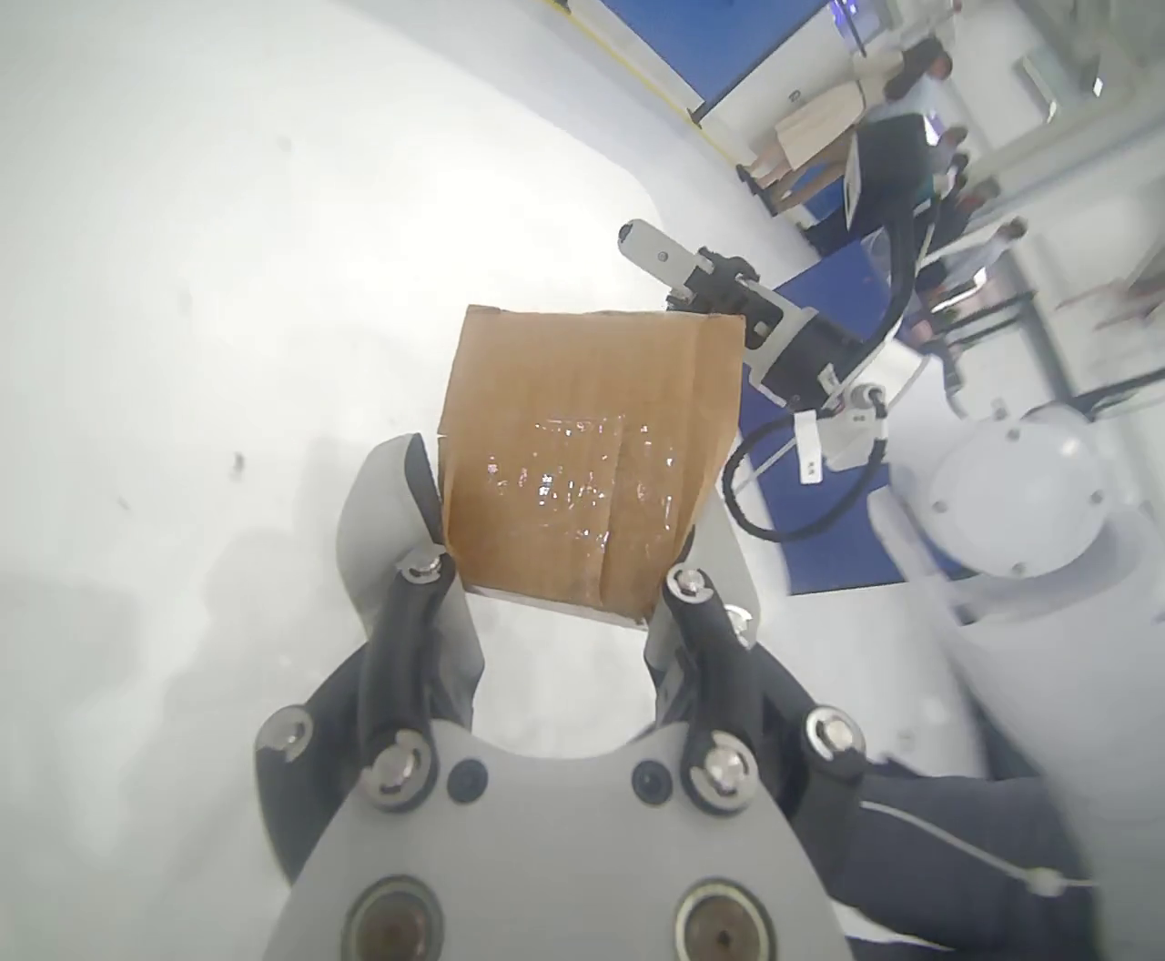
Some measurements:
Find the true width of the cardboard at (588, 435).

7.3 cm

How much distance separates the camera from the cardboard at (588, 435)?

11.3 cm

